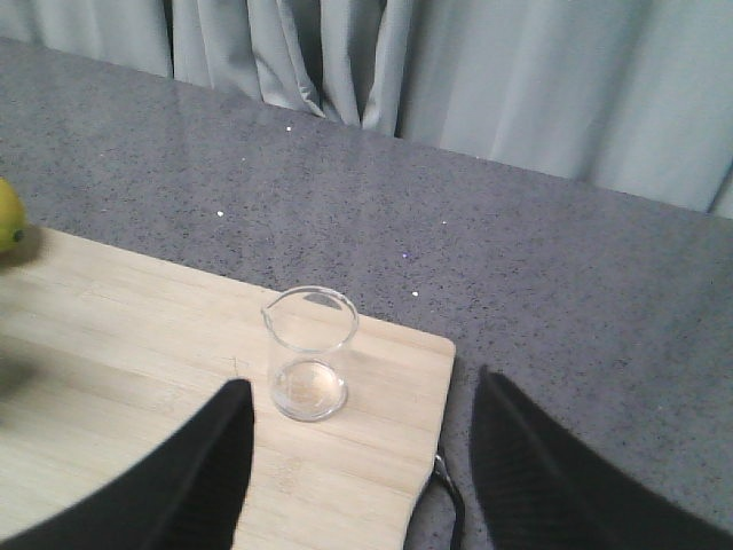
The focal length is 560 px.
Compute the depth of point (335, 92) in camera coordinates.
63.6 centimeters

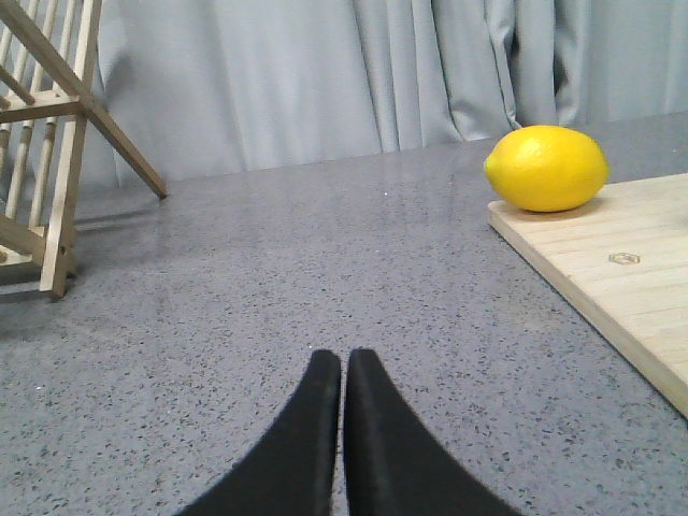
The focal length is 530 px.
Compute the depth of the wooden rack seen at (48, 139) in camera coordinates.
49.8 centimeters

